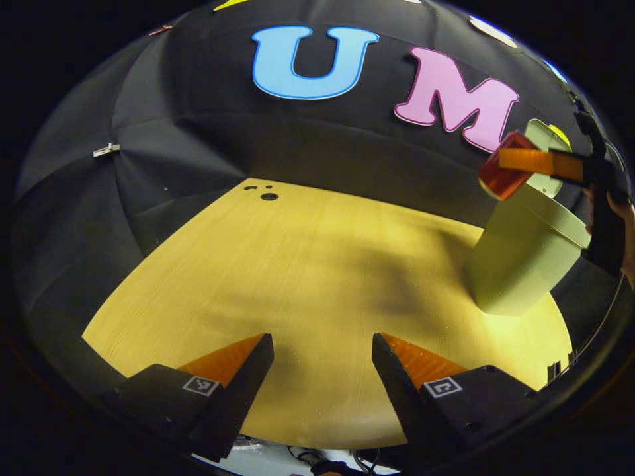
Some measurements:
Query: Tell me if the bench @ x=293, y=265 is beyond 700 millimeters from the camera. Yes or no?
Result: no
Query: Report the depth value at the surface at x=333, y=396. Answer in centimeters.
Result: It's about 18.2 centimeters away.
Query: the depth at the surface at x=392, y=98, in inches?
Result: 16.2 inches, roughly.
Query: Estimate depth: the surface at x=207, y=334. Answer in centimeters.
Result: Somewhere near 22.9 centimeters.
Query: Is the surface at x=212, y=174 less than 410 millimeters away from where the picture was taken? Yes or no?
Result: no
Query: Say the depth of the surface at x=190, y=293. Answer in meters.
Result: Around 0.281 meters.
